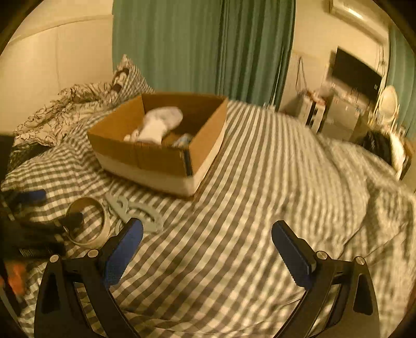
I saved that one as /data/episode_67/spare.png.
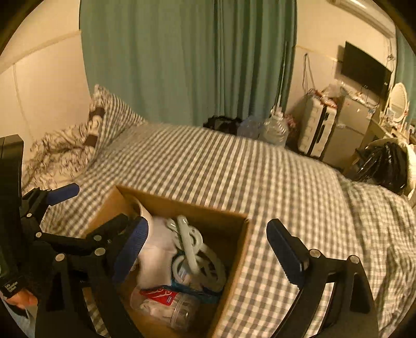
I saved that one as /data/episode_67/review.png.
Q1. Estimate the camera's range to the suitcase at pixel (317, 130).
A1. 1276mm

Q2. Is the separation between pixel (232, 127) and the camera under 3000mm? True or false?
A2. true

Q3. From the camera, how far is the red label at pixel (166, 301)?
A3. 161mm

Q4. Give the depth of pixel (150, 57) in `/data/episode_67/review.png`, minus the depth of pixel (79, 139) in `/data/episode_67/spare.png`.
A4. 468mm

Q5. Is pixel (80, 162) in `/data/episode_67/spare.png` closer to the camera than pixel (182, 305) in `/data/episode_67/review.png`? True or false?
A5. false

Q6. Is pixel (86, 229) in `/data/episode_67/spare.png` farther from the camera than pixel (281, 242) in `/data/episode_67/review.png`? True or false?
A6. true

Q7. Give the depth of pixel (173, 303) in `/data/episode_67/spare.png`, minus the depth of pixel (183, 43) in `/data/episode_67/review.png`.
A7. -861mm

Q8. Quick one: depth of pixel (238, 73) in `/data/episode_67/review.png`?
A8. 1674mm

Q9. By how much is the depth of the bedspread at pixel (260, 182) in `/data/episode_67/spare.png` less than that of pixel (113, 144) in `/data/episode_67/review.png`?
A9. 224mm

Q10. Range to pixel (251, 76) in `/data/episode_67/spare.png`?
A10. 1809mm

